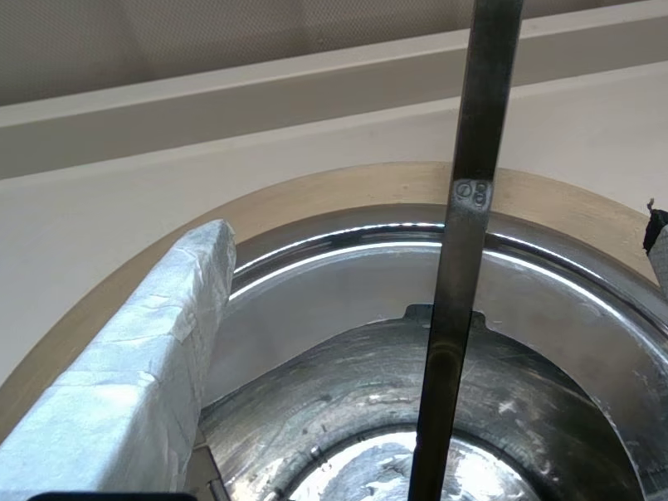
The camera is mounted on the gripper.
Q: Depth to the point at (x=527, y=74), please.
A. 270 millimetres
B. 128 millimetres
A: A
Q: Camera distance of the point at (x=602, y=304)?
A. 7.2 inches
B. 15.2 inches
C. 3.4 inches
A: A
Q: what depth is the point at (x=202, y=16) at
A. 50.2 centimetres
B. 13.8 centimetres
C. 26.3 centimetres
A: C
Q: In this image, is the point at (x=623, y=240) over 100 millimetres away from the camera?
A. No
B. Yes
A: B
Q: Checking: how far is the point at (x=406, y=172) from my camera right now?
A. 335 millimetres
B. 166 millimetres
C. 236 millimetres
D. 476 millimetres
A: C
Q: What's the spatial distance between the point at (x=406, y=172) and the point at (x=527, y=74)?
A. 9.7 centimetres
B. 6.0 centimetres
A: A
